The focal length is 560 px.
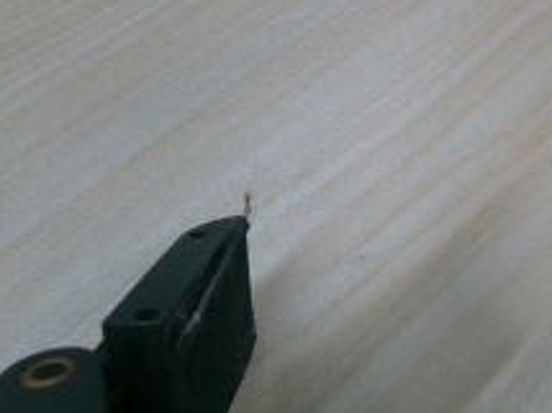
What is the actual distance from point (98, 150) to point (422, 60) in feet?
0.260

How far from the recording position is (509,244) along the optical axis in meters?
0.120

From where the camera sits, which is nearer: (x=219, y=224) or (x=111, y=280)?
(x=219, y=224)

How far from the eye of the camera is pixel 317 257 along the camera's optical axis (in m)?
0.120

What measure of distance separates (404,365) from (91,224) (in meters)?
0.071

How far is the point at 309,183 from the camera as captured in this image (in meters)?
0.126

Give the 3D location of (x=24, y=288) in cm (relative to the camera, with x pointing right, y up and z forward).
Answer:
(-4.9, -1.6, 12.0)

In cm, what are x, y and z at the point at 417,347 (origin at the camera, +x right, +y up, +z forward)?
(2.9, -2.9, 11.2)

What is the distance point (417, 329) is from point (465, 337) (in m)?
0.011

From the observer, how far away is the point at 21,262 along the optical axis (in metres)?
0.122

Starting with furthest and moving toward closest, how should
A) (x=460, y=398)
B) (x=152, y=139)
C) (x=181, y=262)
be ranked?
(x=152, y=139)
(x=460, y=398)
(x=181, y=262)

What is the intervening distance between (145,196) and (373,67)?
62 mm

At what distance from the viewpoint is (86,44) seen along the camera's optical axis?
14.1 cm

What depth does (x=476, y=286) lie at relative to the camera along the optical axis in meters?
0.116

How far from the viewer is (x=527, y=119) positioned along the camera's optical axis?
13.1 centimetres

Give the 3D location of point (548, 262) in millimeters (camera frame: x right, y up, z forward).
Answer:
(61, -13, 118)

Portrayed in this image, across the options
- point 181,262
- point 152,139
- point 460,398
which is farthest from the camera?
point 152,139

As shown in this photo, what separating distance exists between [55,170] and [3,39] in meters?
0.037

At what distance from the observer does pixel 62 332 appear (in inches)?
4.58

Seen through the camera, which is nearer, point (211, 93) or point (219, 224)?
point (219, 224)

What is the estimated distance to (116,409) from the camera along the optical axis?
0.223 feet

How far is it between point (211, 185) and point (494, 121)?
0.227ft
